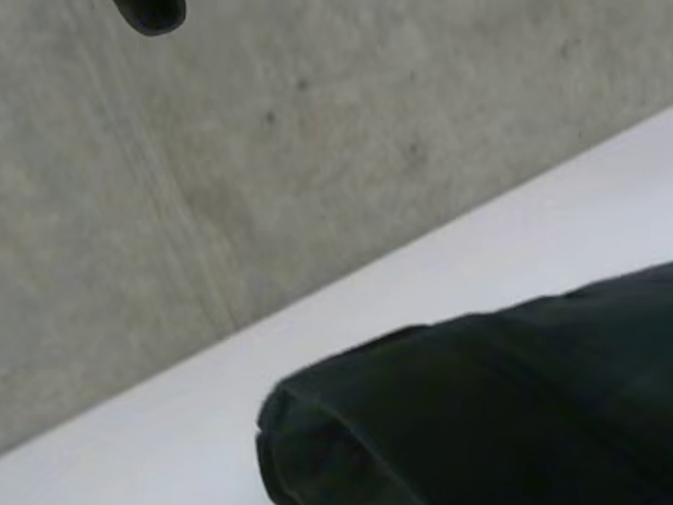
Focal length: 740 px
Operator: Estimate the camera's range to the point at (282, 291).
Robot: It's about 64.4 centimeters away.
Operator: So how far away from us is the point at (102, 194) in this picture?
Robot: Depth: 58.2 centimeters.
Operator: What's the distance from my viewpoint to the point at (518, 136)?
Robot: About 70.9 centimeters.
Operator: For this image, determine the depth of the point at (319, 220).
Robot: Somewhere near 64.7 centimeters.
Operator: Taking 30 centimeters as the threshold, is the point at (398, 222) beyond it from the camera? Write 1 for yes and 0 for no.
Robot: 1
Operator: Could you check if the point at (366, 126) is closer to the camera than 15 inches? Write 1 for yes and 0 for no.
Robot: 0
